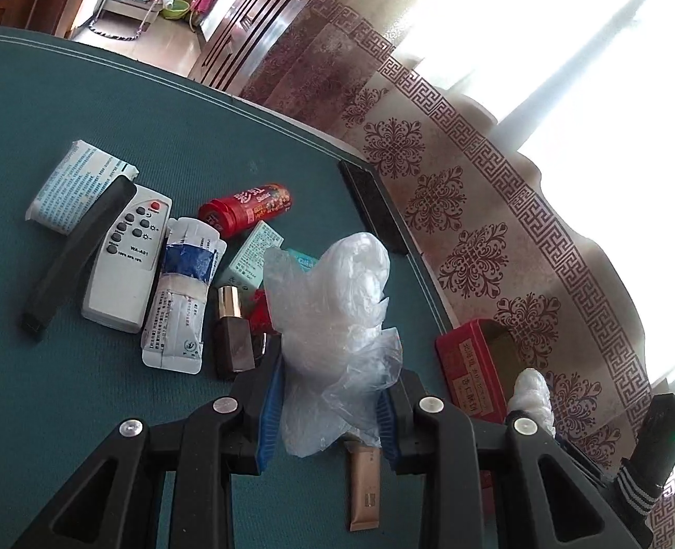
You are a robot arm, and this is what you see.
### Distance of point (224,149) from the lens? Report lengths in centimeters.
30.2 cm, roughly.

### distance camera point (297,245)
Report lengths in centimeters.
About 30.2 cm.

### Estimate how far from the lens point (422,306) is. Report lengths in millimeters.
Roughly 413 mm from the viewpoint.

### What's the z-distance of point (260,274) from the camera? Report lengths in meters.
The camera is 0.216 m from point (260,274).

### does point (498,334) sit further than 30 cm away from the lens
yes

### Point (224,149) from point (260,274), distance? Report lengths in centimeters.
I get 17.0 cm.

